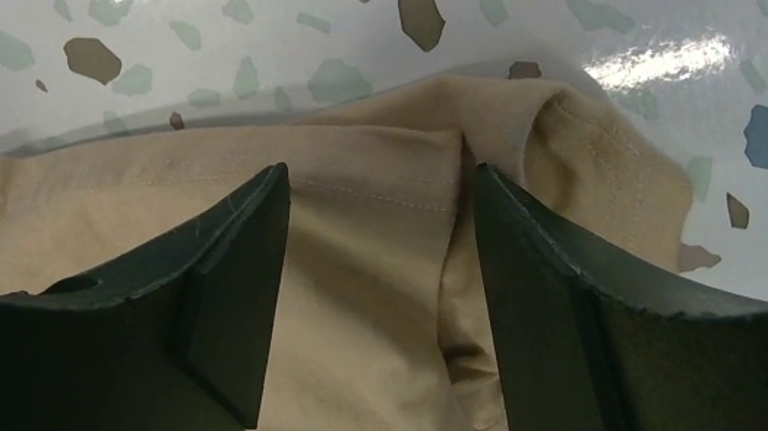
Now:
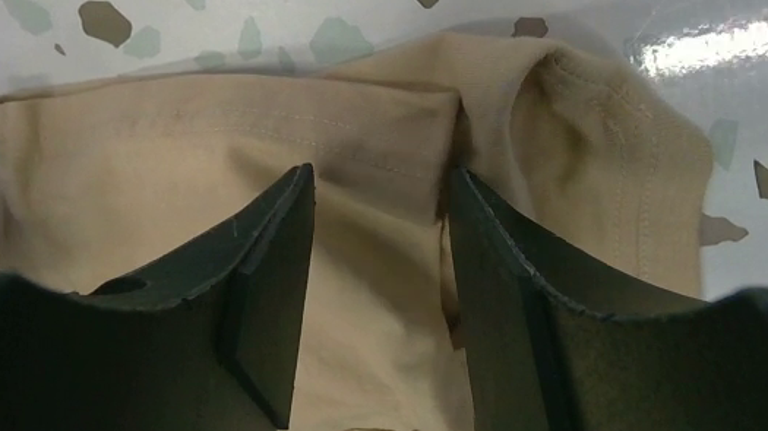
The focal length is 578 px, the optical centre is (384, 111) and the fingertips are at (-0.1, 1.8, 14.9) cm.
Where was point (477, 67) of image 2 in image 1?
[482, 107]
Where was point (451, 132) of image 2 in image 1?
[458, 167]
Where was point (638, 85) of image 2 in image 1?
[626, 125]
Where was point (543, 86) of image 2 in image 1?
[541, 126]
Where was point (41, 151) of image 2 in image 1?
[15, 204]
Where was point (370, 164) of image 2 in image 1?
[375, 200]
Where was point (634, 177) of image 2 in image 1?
[621, 210]
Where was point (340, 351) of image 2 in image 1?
[338, 388]
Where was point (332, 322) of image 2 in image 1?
[332, 359]
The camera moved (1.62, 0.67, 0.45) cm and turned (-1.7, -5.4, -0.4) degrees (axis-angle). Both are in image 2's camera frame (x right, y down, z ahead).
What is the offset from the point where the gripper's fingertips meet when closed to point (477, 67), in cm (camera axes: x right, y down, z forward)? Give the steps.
Match in image 1: (482, 107)
Lens distortion: small
Without the rotation = (482, 107) rotated by (1.7, 5.4, 0.4) degrees = (539, 90)
Shift in x = 539 - 477 = 62 px
Pixels from centre = 539 - 384 = 155 px
Depth = (focal length * move right - pixels from centre * move ahead) / shift = (578 * 1.62 - 155 * 0.45) / 62 = (936.36 - 69.75) / 62 = 866.61 / 62 = 14.0 cm
Right of the camera = (x - centre x) * depth / focal length = (477 - 384) * 14.0 / 578 = 2.3 cm
Down from the camera = (y - centre y) * depth / focal length = (67 - 111) * 14.0 / 578 = -1.1 cm
From the fingertips = (right, down, depth) - fingertips = (2.3, -1.1, 14.0) - (-0.1, 1.8, 14.9) = (2.4, -2.9, -0.9) cm
Between the fingers? no
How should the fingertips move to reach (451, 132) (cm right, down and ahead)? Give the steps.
Match in image 1: (458, 167)
Lens distortion: small
Without the rotation = (458, 167) rotated by (1.7, 5.4, 0.4) degrees = (514, 151)
Shift in x = 514 - 451 = 63 px
Pixels from centre = 514 - 384 = 130 px
Depth = (focal length * move right - pixels from centre * move ahead) / shift = (578 * 1.62 - 130 * 0.45) / 63 = (936.36 - 58.5) / 63 = 877.86 / 63 = 13.9 cm
Right of the camera = (x - centre x) * depth / focal length = (451 - 384) * 13.9 / 578 = 1.6 cm
Down from the camera = (y - centre y) * depth / focal length = (132 - 111) * 13.9 / 578 = 0.5 cm
From the fingertips = (right, down, depth) - fingertips = (1.6, 0.5, 13.9) - (-0.1, 1.8, 14.9) = (1.7, -1.3, -1.0) cm
Between the fingers? maybe
